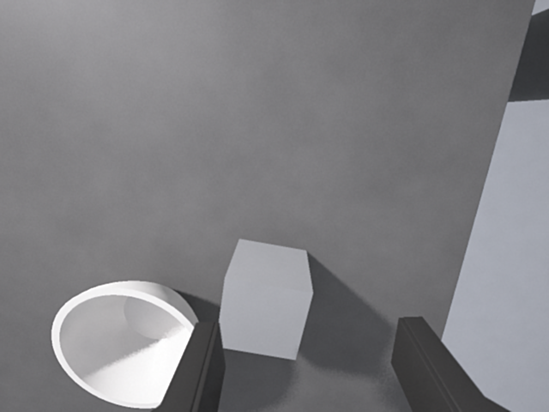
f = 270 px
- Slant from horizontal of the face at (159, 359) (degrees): 53
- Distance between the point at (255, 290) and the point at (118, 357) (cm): 11
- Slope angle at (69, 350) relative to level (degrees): 74
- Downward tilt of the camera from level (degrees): 71
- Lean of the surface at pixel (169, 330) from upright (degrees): 90
